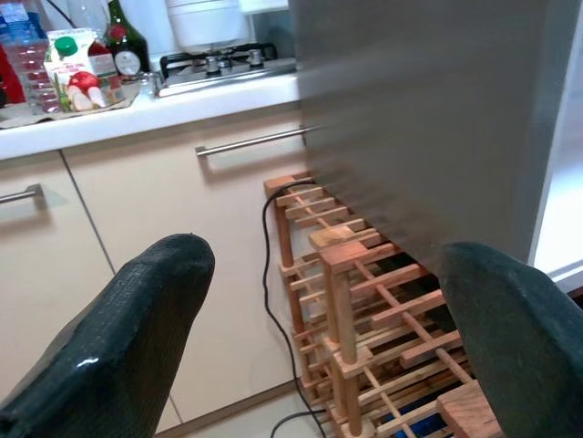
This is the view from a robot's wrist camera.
Estimate the distance from the camera to the surface at column 559, row 128. (Unit: centimeters) A rough figure will do. Don't use digits.
=> twenty-four centimetres
Distance from camera: which is greater, the surface at column 465, row 417 or the surface at column 539, row 32?
=> the surface at column 465, row 417
Now determine: the surface at column 102, row 216 or the surface at column 459, row 246, which is farther from the camera?
=> the surface at column 102, row 216
Could you check which is nearer to the camera, the surface at column 24, row 226 or the surface at column 251, row 340?
=> the surface at column 24, row 226
